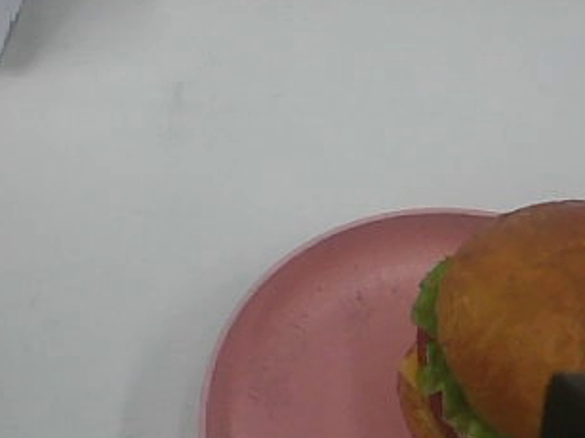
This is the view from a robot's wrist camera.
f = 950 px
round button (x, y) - No round button visible
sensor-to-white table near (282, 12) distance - 55.8 cm
